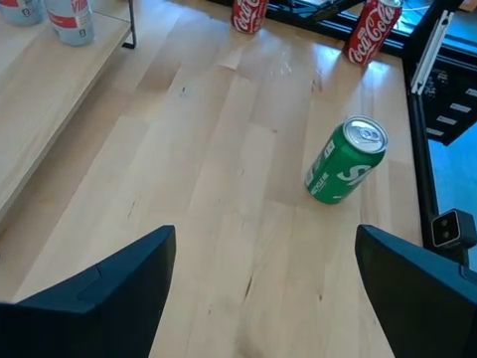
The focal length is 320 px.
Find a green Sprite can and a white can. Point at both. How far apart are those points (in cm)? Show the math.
Green Sprite can: pixel (352, 154), depth ≈ 36.3 cm
White can: pixel (78, 33), depth ≈ 45.7 cm
Offset across the image ≈ 40.1 cm
Depth offset = 45.7 - 36.3 = 9.4 cm
Distance = √(offset across the image² + depth offset²) = √(40.1² + 9.4²) = 41.2 cm
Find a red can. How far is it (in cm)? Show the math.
Location: (381, 14)
Opposite edges: (358, 21), (387, 35)
Size in the image = √((387 - 358)² + (35 - 21)²) = 32 px
Physical size ≈ 5.8 cm
Depth = focal length × physical size / size in the image = 320 × 5.8 / 32 = 58.0 cm
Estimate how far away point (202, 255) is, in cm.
39.0
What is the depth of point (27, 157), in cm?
37.0
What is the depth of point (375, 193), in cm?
48.4
